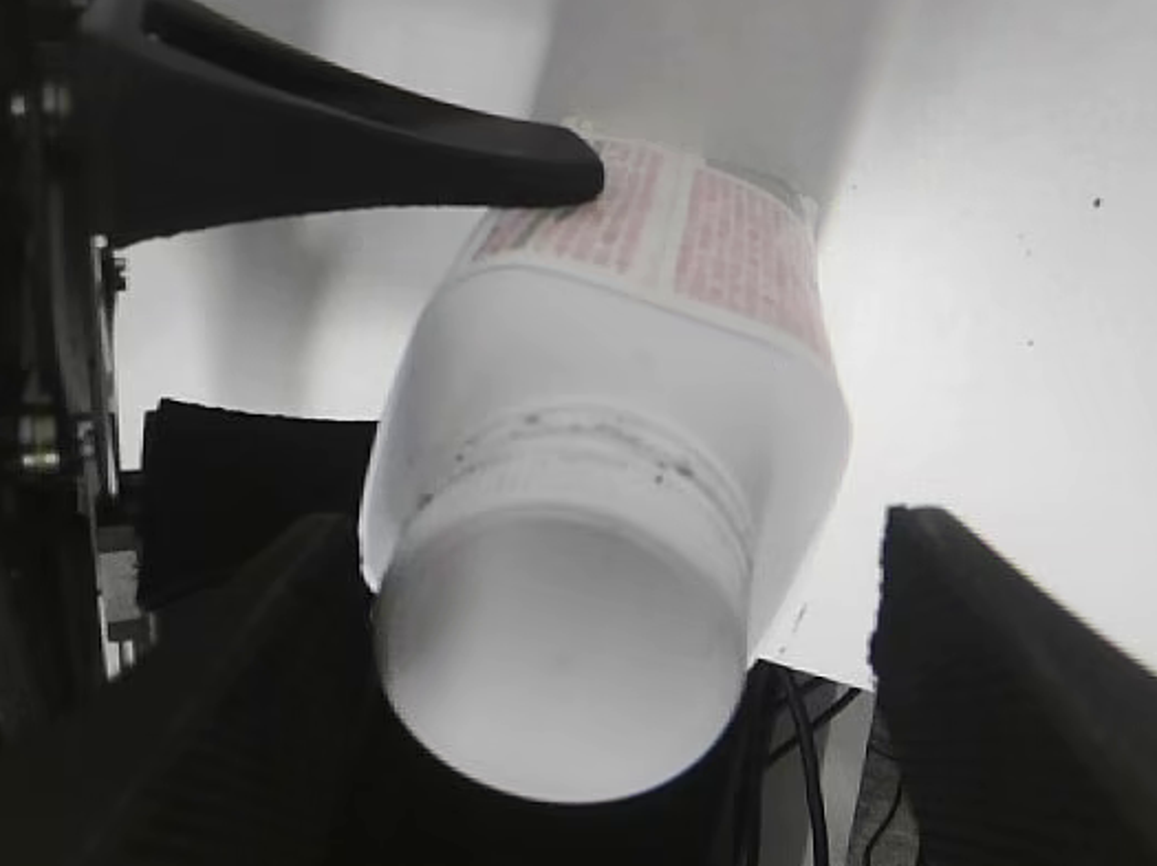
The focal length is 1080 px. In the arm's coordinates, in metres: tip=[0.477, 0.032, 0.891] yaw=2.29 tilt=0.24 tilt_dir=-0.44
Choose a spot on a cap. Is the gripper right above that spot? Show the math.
Cap: at (565, 673)
Spot straight below the gripper: (623, 591)
Gap right in the picture ≈ -0.003 m
Gap up in the picture ≈ 0.000 m
Picture right, in the arm's axes = (cos(yaw), sin(yaw)) = (cos(2.29), sin(2.29)) = (-0.659, 0.752)
Picture up, in the arm's axes = (-sin(yaw), cos(yaw)) = (-0.752, -0.659)
Move = gap right * picture right + gap up * picture up = -0.003 * (-0.659, 0.752) + 0.000 * (-0.752, -0.659) = (0.002, -0.002) m
New position = tip + move = (0.477, 0.032) + (0.002, -0.002) = (0.479, 0.030) m
Length of the move = sqrt(0.002^2 + (-0.002)^2) = 0.003 m
Lined up (within 0.02 m)? 0.003 < 0.02, so yes
